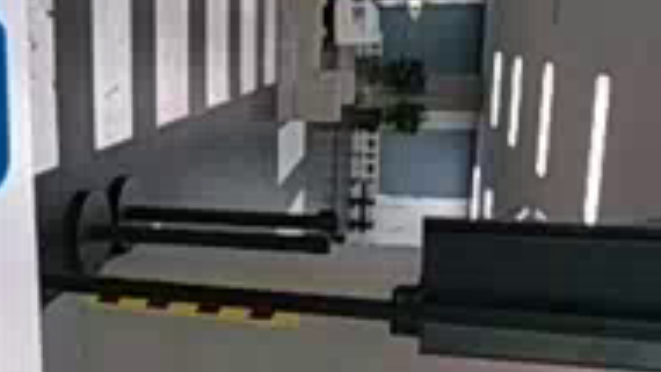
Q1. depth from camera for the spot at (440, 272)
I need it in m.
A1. 1.83 metres

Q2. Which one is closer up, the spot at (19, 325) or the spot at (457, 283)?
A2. The spot at (19, 325)

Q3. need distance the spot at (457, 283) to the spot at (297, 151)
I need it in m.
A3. 6.43 metres

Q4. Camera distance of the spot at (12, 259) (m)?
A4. 0.67 metres

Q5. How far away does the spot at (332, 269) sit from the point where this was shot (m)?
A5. 2.95 metres

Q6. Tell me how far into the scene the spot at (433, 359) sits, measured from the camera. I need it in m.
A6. 2.59 metres

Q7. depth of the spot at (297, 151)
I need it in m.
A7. 8.19 metres

